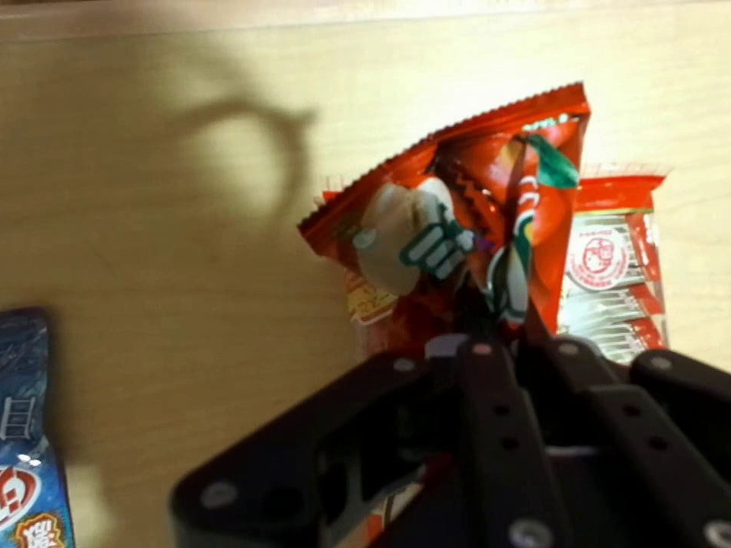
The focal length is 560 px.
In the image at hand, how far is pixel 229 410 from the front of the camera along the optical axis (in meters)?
0.255

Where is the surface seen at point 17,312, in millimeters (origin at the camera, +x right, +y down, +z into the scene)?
(-155, 17, 258)

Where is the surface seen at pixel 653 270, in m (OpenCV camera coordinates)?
(0.122, -0.001, 0.231)

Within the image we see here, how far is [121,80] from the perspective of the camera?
0.874 ft

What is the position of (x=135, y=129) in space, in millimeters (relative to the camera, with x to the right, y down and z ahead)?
(-106, -67, 265)

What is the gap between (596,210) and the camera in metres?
0.234

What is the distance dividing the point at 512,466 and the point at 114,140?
0.245m

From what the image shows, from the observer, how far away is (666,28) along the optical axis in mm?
260

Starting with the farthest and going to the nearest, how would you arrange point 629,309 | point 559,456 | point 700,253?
point 700,253 > point 629,309 > point 559,456

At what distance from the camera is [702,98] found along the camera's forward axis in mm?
258

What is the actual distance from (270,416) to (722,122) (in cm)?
25.2

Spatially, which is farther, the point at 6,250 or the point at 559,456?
the point at 6,250

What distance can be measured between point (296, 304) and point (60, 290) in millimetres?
107

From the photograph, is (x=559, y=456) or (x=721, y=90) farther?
(x=721, y=90)

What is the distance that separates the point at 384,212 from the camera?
0.158 meters

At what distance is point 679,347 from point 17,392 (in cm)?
29.6

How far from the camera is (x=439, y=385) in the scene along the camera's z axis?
123 mm

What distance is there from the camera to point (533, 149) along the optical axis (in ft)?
0.489

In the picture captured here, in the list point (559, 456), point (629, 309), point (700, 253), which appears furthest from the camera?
point (700, 253)

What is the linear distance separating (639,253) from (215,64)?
209 millimetres

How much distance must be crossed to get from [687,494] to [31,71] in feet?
0.996

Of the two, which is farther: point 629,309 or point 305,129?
point 305,129

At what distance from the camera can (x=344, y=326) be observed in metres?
0.256
